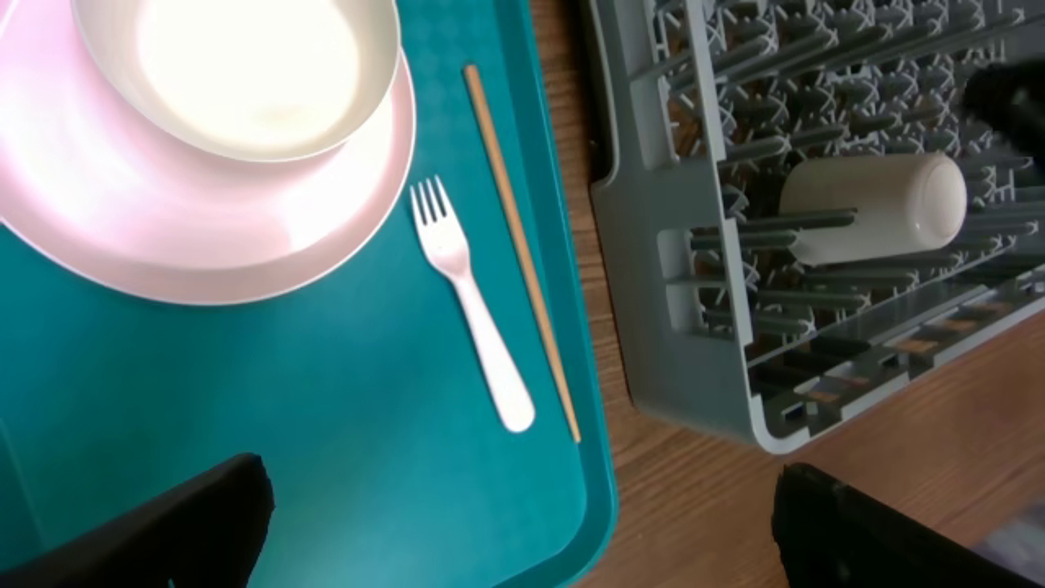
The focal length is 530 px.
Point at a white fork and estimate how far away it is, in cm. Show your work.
Position in the image: (444, 244)
Edge pixels: (419, 183), (520, 431)
Apparent span = sqrt((520 - 419)^2 + (431 - 183)^2) = 268 px
Real span ≈ 15.8 cm
Distance = focal length * real span / apparent span = 530 * 15.8 / 268 = 31.2 cm
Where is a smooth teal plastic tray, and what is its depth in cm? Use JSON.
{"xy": [320, 378], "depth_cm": 28.1}
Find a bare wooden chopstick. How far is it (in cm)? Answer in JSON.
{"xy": [474, 79], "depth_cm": 30.1}
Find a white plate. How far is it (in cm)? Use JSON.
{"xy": [190, 227], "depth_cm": 24.9}
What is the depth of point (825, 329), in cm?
42.4
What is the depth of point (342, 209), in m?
0.274
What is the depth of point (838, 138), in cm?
38.6
